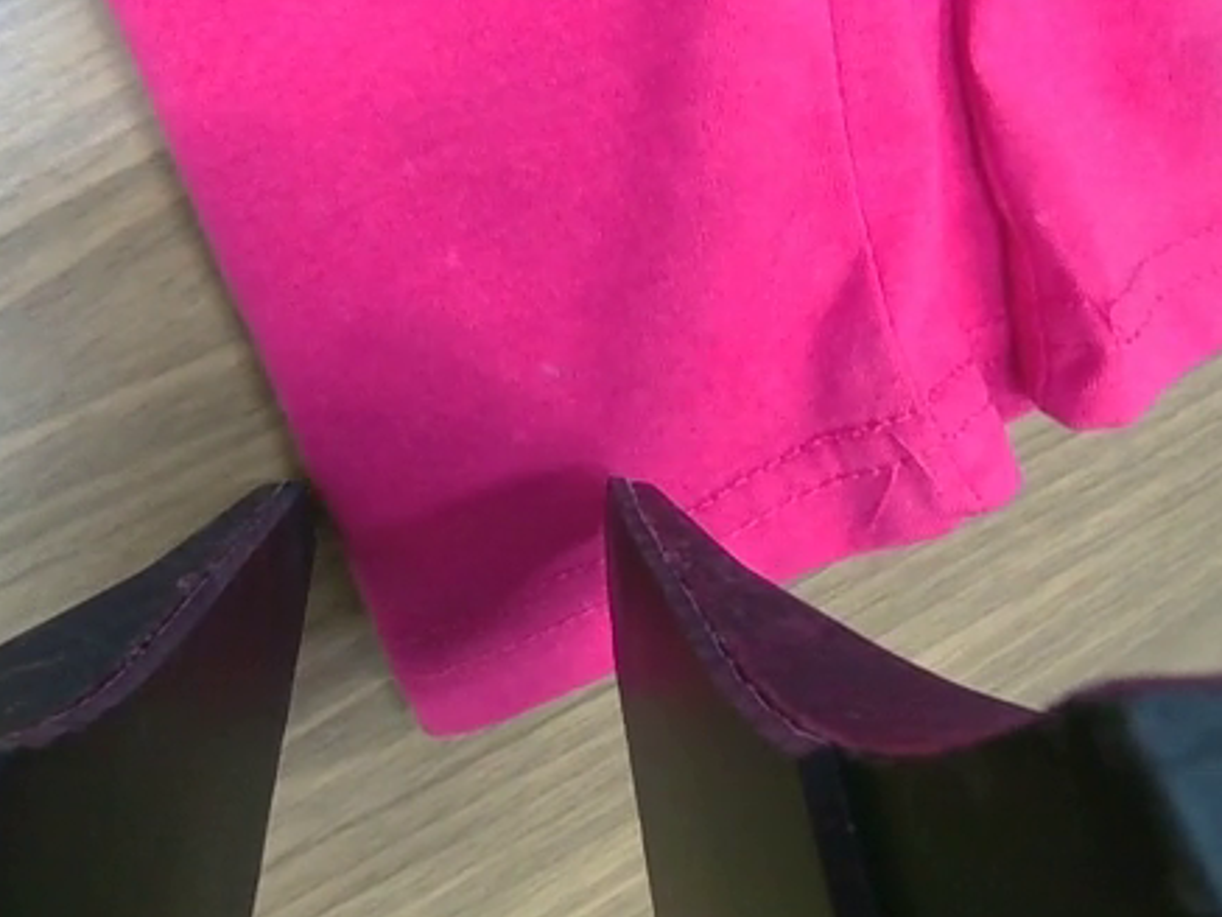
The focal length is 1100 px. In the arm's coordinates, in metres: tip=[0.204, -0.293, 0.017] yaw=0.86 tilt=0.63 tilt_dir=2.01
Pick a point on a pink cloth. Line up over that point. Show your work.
Pink cloth: pixel (722, 99)
Spot straight below the gripper: (445, 486)
Gap right in the picture ≈ 0.039 m
Gap up in the picture ≈ 0.052 m
Picture right, in the arm's axes = (cos(yaw), sin(yaw)) = (cos(0.86), sin(0.86)) = (0.652, 0.758)
Picture up, in the arm's axes = (-sin(yaw), cos(yaw)) = (-0.758, 0.652)
Move = gap right × picture right + gap up × picture up = 0.039 × (0.652, 0.758) + 0.052 × (-0.758, 0.652) = (-0.014, 0.063) m
Target = tip + move = (0.204, -0.293) + (-0.014, 0.063) = (0.190, -0.230) m
Length of the move = √((-0.014)² + 0.063²) = 0.065 m
Already lined up (within 0.02 m)? 0.065 ≥ 0.02, so no
